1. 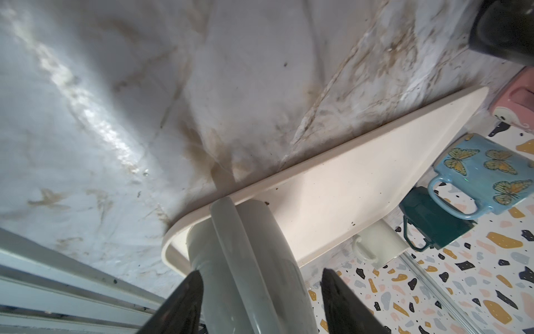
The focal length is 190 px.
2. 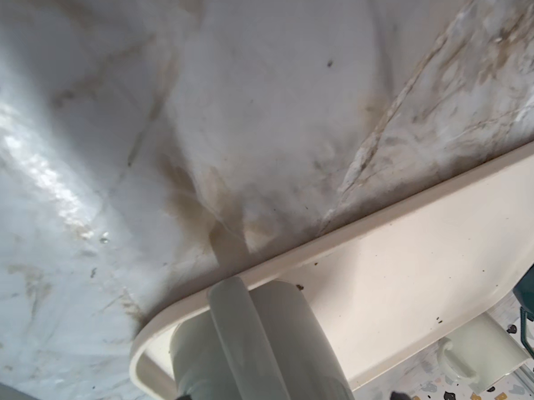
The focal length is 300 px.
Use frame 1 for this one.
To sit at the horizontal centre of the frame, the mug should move left.
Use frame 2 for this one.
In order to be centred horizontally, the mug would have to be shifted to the left.
